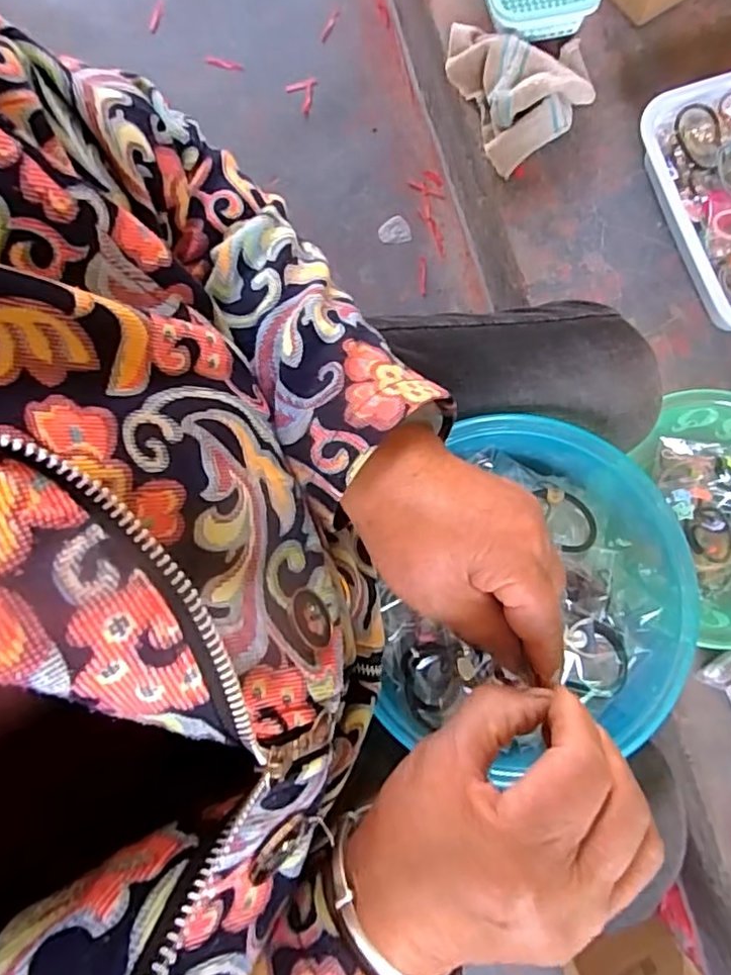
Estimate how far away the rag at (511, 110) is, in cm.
72.5
